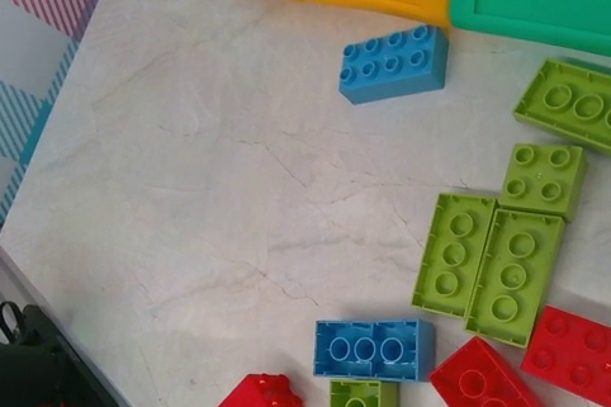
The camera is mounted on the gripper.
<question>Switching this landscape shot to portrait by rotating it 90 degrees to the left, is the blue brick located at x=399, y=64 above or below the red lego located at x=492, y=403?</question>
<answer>Below.</answer>
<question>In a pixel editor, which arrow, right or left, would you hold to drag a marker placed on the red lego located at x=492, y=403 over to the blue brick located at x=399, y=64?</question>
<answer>Left.</answer>
